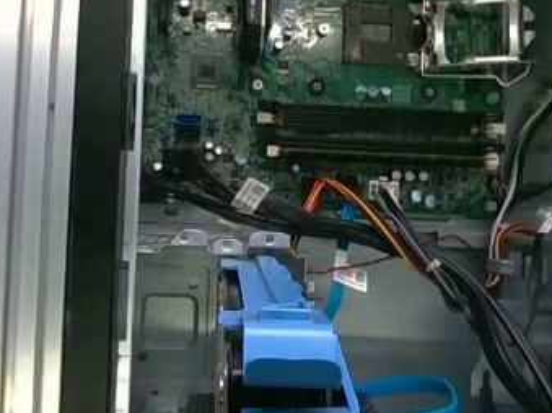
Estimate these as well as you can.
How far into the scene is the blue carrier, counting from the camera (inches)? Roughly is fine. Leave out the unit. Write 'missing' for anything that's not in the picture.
5
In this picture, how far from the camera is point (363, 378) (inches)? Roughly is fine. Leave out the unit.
17
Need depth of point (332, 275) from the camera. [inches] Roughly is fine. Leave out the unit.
15
